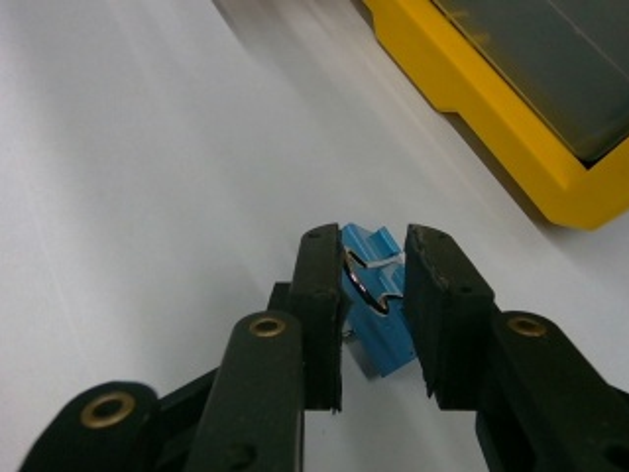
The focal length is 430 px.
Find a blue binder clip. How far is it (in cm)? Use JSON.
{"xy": [374, 315], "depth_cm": 10.7}
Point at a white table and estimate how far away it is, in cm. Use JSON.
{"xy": [69, 197], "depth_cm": 13.1}
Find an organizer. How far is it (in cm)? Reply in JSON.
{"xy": [551, 168], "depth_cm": 15.0}
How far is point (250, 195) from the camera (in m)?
0.15
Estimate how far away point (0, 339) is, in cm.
10.9
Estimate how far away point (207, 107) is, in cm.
16.1
